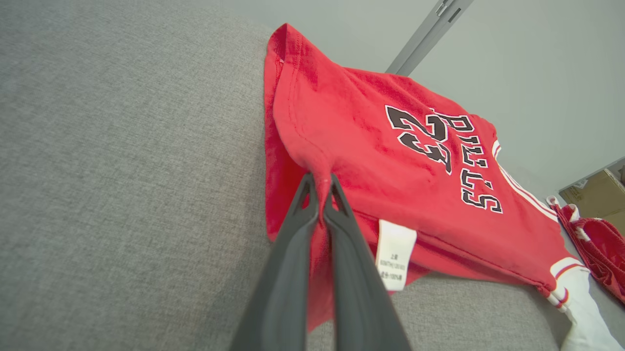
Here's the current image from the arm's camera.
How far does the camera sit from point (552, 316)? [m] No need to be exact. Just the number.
0.21

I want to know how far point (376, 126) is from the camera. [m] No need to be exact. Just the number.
0.21

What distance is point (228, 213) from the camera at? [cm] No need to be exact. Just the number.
13

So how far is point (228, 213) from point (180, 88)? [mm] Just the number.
98

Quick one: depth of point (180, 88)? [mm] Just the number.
162

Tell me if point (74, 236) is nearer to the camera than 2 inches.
nope

